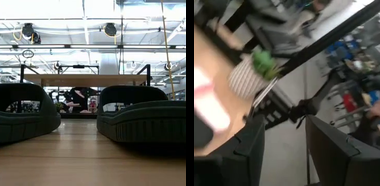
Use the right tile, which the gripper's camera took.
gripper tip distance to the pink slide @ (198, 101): 40.6 centimeters.
